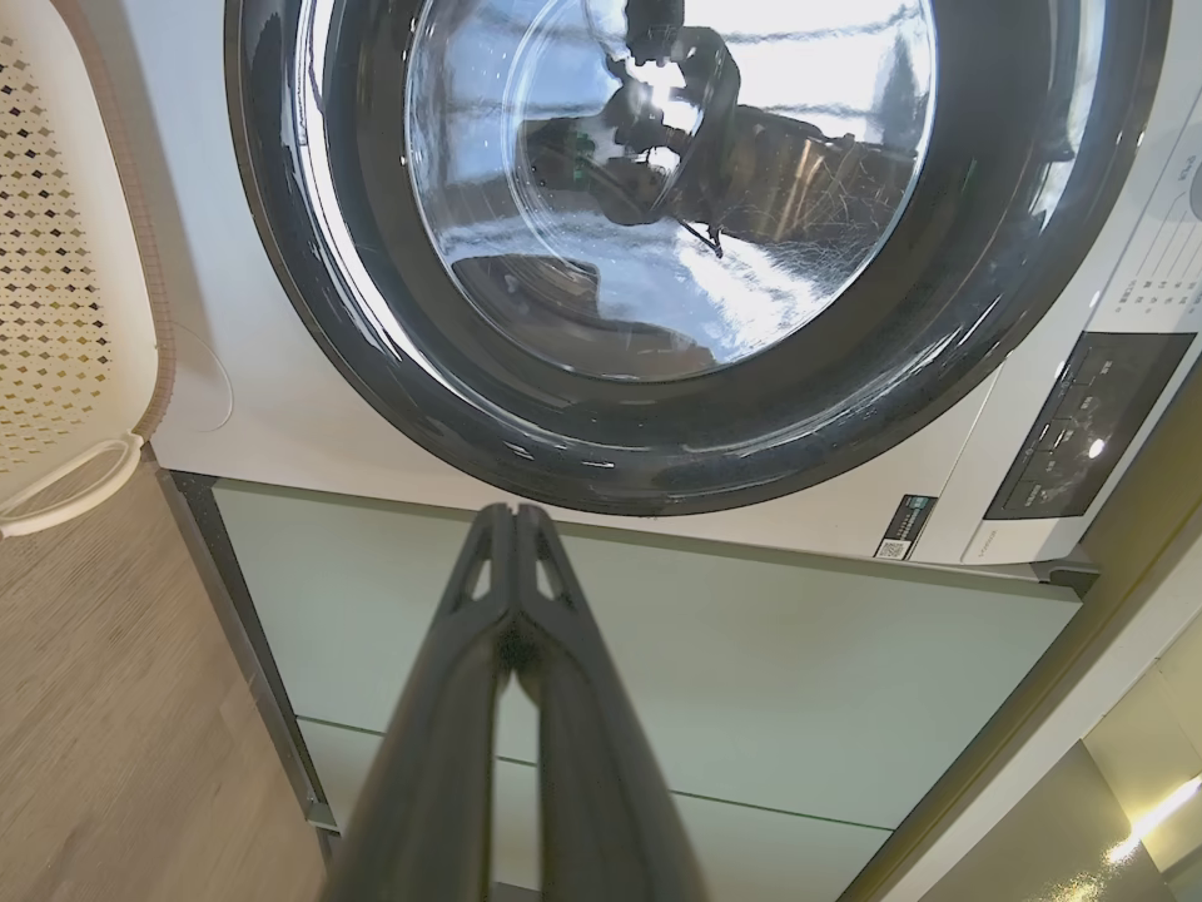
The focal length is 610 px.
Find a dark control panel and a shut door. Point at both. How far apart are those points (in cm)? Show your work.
Dark control panel: at (1087, 427), depth ≈ 39.6 cm
Shut door: at (1007, 249), depth ≈ 31.2 cm
Difference across the image ≈ 15.5 cm
Depth difference = 39.6 − 31.2 = 8.4 cm
Straight-line distance = √(difference across the image² + depth difference²) = √(15.5² + 8.4²) = 17.6 cm
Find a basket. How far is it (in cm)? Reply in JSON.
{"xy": [79, 249], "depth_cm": 40.4}
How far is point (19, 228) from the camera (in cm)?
40.0
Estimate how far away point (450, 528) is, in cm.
55.4
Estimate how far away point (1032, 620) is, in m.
0.473
